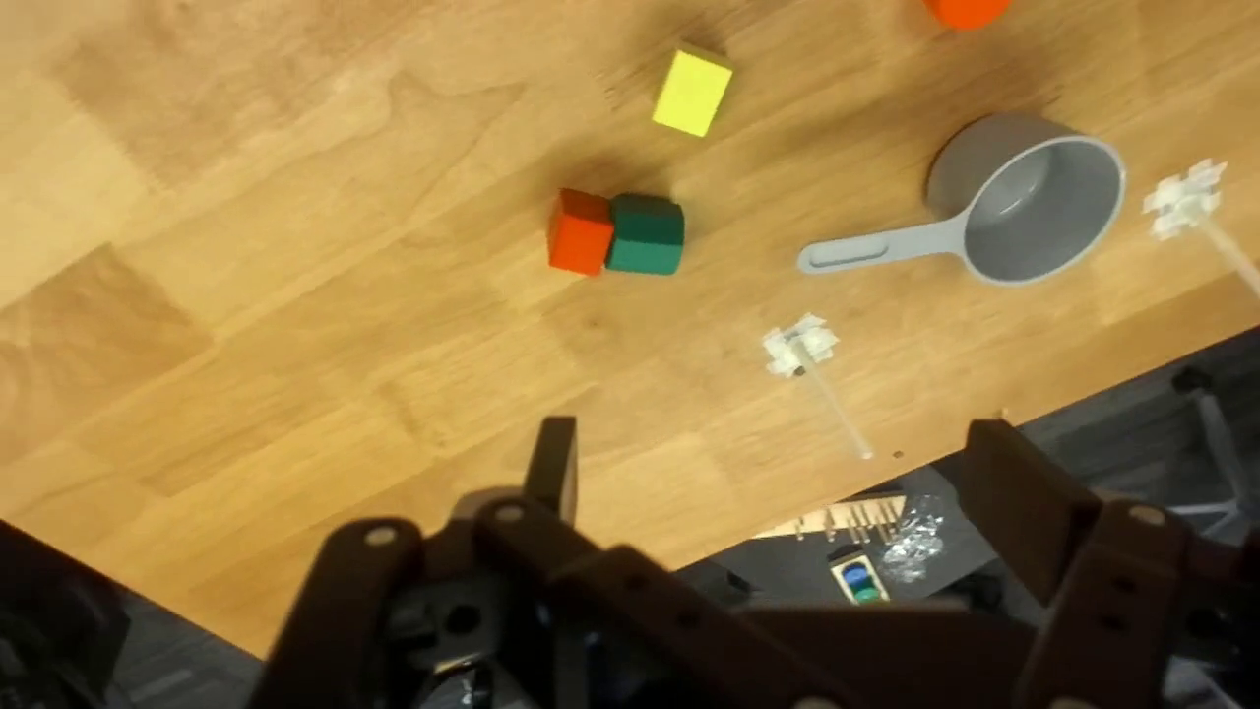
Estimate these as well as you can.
Prompt: Which way across the photo must the grey measuring cup be dragged so that it reaches the green block @ column 645, row 252? Answer right or left.
Response: Left

Prompt: Judging by the photo, is the red-orange cube @ column 579, row 237 more to the left or more to the right than the grey measuring cup?
Response: Left

Prompt: Looking through the camera, how would the yellow cube @ column 697, row 80 have to move, left/right, up/down and forward/back, to end up at the green block @ column 645, row 252? Give it in m. Round it.
Response: Left by 0.02 metres; down by 0.07 metres; forward by 0.04 metres

Prompt: Is the 0.02 metres opening of the gripper wide enough for the green block @ column 645, row 252? Return a boolean.
Response: False

Prompt: The red-orange cube @ column 579, row 237 won't move. To reach it, does the yellow cube @ column 697, row 80 go up or down in the image?
Response: Down

Prompt: Is the red-orange cube @ column 579, row 237 too wide for a 0.08 metres grip? Return a boolean.
Response: False

Prompt: With fingers that open to 0.06 metres, is the yellow cube @ column 697, row 80 too wide for the gripper to close around it? Return a boolean.
Response: False

